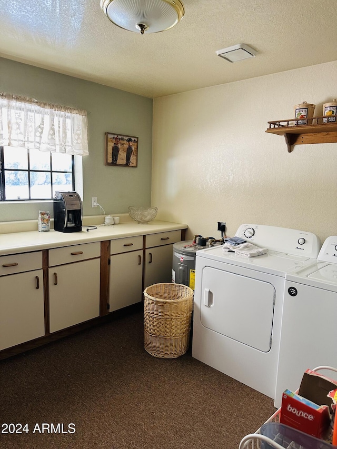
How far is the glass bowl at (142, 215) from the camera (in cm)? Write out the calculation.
Edges: (128, 212), (157, 213)
True span ≈ 33.8 cm
Apparent span = √((157 - 128)² + (213 - 212)²) = 29 px
Focal length ≈ 310 px
Distance = focal length · true span / apparent span = 310 · 33.8 / 29 = 361.3 cm
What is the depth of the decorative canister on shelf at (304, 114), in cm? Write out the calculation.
Edges: (304, 101), (304, 124)
True span ≈ 17.8 cm
Apparent span = 124 - 101 = 23 px
Distance = focal length · true span / apparent span = 310 · 17.8 / 23 = 239.9 cm
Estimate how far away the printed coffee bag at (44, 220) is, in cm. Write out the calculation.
Edges: (44, 211), (44, 232)
True span ≈ 19.5 cm
Apparent span = 232 - 211 = 21 px
Distance = focal length · true span / apparent span = 310 · 19.5 / 21 = 287.9 cm
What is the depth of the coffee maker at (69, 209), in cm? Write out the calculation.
Edges: (67, 191), (67, 232)
True span ≈ 38.0 cm
Apparent span = 232 - 191 = 41 px
Distance = focal length · true span / apparent span = 310 · 38.0 / 41 = 287.3 cm
